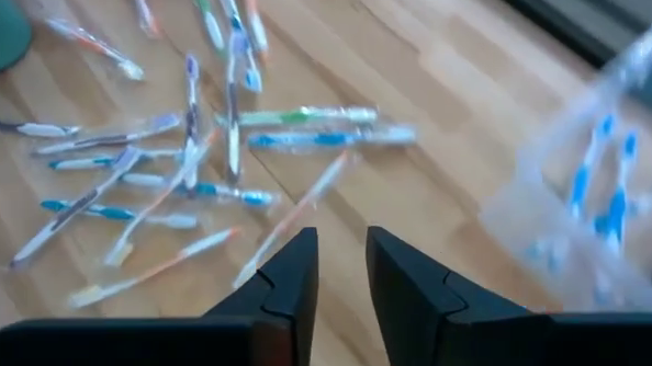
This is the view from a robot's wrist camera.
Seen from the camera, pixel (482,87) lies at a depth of 41.4cm.
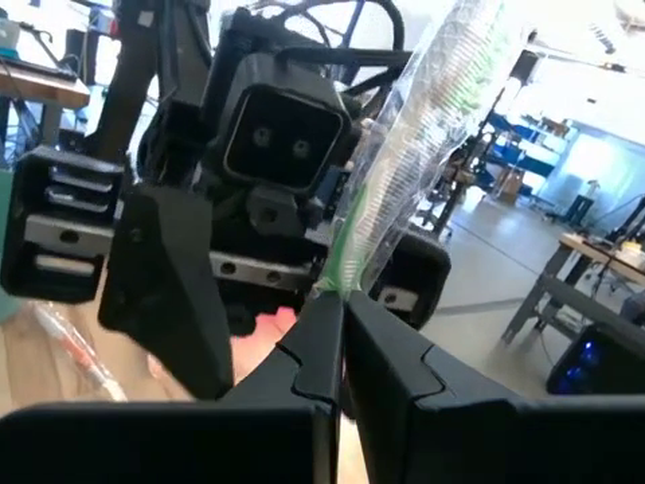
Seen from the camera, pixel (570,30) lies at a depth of 517.2cm.
